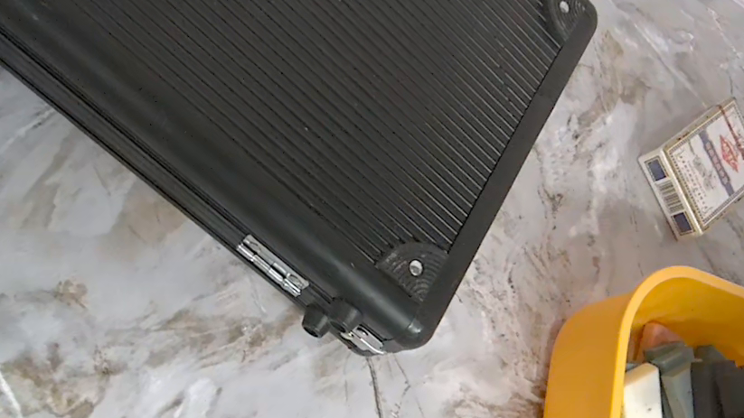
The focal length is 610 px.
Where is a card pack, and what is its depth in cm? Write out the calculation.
Pixel: (701, 167)
Opposite edges: (680, 133), (730, 205)
Size in the image = √((730 − 680)² + (205 − 133)²) = 88 px
Real size ≈ 5.6 cm
Depth = focal length × real size / size in the image = 610 × 5.6 / 88 = 38.8 cm
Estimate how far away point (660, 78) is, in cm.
41.8
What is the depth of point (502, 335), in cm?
34.0
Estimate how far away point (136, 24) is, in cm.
22.5
